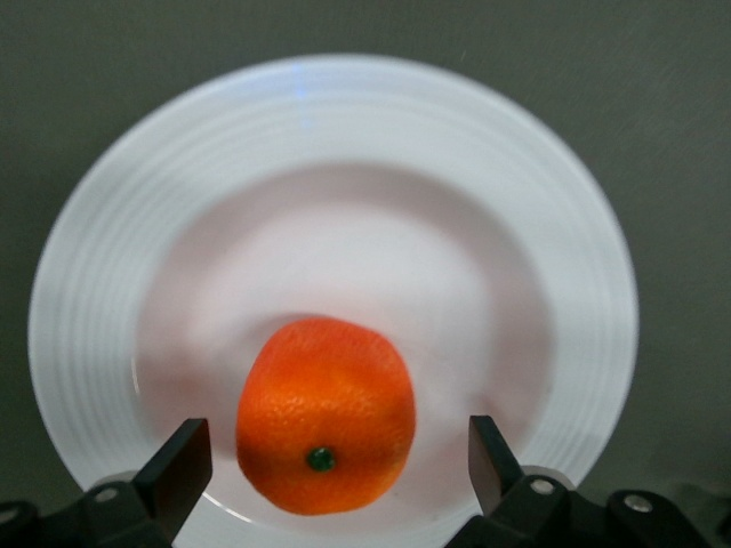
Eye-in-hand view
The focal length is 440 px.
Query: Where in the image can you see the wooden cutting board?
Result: not in frame
Query: camera to the plate at (114,251) distance pls
Don't use digits.
Result: one hundred fifty millimetres
